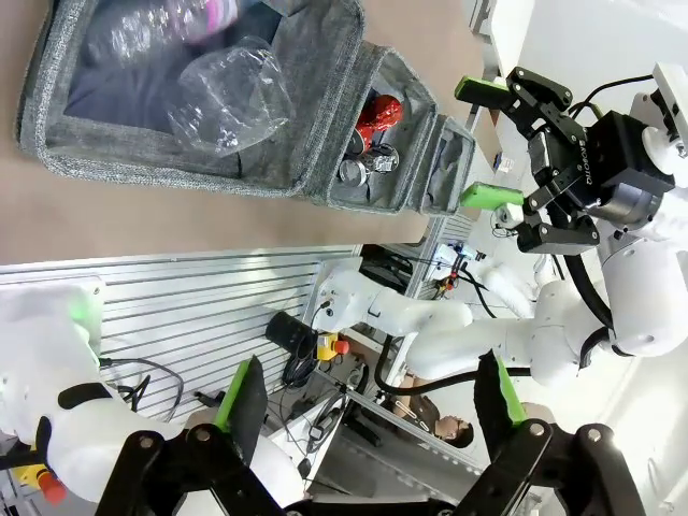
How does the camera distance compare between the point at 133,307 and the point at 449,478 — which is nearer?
the point at 133,307

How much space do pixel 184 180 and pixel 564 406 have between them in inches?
159.81

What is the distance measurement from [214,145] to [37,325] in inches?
11.78

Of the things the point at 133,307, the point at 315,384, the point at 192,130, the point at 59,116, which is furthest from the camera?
the point at 315,384

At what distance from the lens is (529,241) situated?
0.23 metres

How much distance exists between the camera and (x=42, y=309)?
14.71 inches

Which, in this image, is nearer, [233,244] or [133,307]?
[233,244]

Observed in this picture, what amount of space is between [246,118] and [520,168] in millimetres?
3532

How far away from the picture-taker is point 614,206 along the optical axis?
0.807 feet

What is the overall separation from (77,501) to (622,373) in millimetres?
4037

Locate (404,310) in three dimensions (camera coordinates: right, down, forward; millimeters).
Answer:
(148, 115, 976)

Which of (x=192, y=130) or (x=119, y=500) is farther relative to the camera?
(x=192, y=130)

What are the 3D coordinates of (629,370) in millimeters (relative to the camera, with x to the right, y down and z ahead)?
(2696, 1007, 2924)

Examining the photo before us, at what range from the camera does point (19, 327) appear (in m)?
0.33

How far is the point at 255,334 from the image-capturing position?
88.9cm

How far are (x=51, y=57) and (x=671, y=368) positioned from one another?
3496 mm

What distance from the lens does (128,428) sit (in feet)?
0.95

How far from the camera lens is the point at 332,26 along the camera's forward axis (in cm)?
37.1

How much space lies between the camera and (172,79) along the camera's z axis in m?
0.30

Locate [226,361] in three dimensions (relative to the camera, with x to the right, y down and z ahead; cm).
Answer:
(-26.9, 21.7, 82.7)

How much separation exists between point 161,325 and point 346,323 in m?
0.55

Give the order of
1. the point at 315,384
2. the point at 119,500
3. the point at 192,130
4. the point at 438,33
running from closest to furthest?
the point at 119,500
the point at 192,130
the point at 438,33
the point at 315,384

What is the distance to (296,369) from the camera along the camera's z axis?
1093mm
